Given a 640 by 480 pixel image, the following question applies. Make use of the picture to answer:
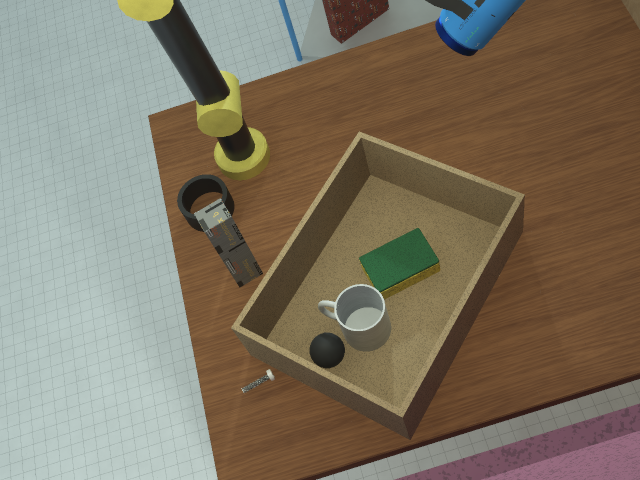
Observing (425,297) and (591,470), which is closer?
(591,470)

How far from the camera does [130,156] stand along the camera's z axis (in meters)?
2.625

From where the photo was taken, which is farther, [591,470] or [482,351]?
[482,351]

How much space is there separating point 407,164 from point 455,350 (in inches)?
12.63

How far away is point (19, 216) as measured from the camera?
259.4 centimetres

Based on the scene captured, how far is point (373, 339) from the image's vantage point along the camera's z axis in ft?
4.331

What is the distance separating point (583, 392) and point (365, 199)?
49.2 cm

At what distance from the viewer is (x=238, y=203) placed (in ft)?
5.068

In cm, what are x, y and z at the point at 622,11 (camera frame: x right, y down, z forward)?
(57.2, -43.2, 158.9)

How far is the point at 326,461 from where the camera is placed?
1289mm

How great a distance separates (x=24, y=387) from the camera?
7.576 ft

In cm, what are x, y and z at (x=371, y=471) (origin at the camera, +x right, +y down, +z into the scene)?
(12.4, 55.8, 202.6)

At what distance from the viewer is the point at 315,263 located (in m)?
1.452

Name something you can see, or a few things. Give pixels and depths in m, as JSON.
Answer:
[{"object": "mug", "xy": [360, 315], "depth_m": 1.386}, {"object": "jar", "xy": [475, 24], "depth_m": 1.280}]

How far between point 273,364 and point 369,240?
27.4 cm

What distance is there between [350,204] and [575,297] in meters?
0.414

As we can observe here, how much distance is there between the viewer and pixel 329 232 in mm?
1457

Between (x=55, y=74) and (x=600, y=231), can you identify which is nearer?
(x=600, y=231)
